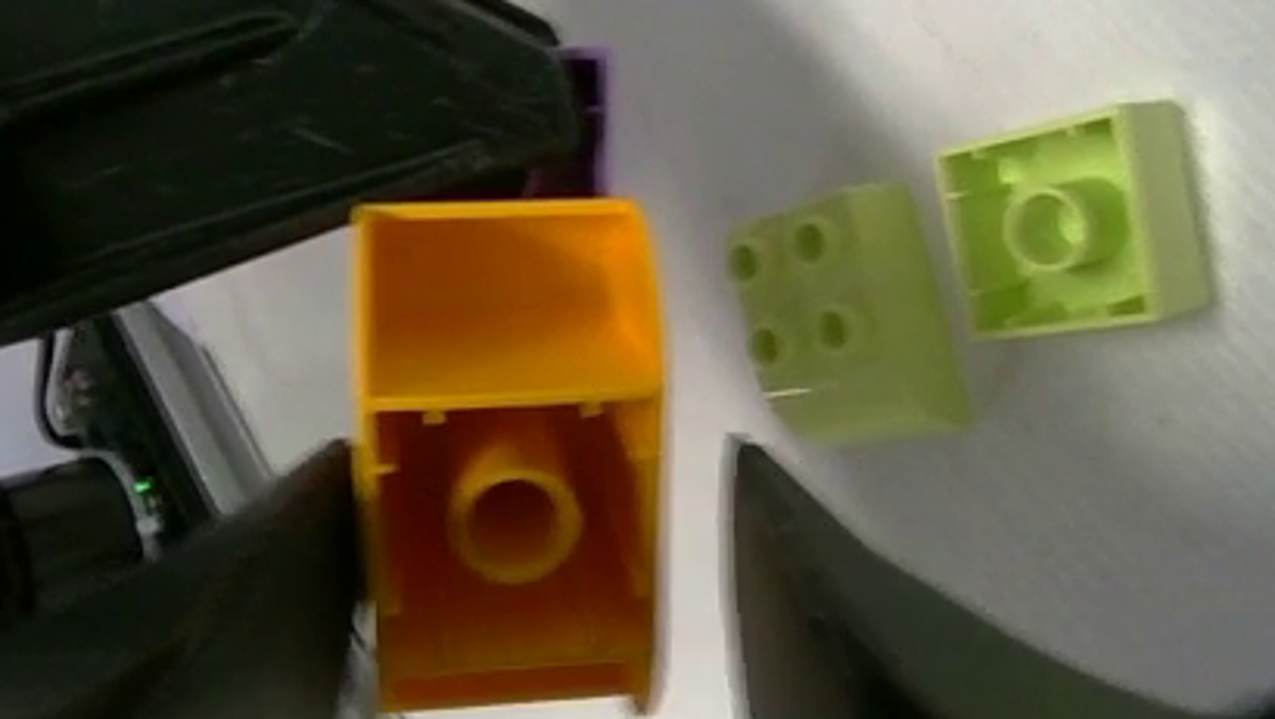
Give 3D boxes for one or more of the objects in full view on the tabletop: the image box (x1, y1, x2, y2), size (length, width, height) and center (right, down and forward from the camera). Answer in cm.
light green toy block: [939, 103, 1210, 339]; [3.3, 3.1, 2.3]; [7.0, -2.1, 19.3] cm

